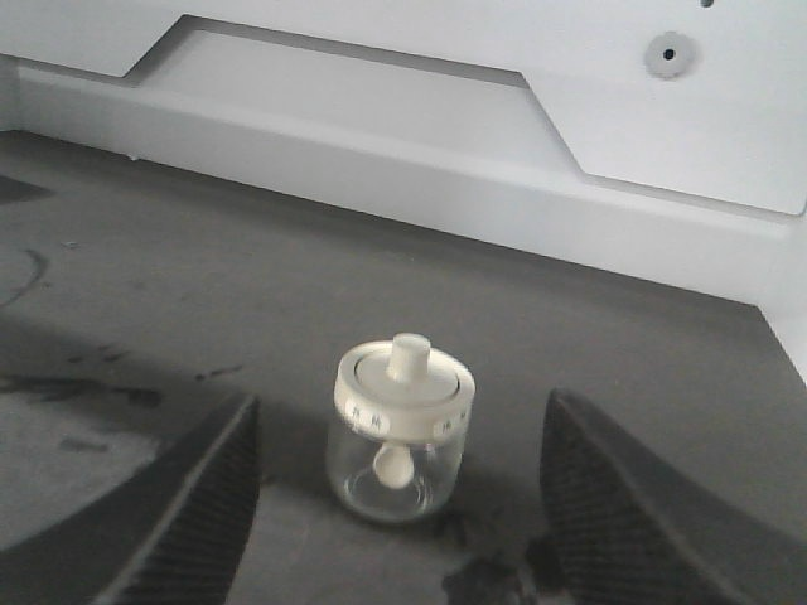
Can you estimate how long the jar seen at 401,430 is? 4.4 inches.
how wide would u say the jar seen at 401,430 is 3.0 inches.
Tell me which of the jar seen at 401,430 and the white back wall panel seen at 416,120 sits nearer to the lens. The jar.
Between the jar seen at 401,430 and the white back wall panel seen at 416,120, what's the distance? 24.9 inches.
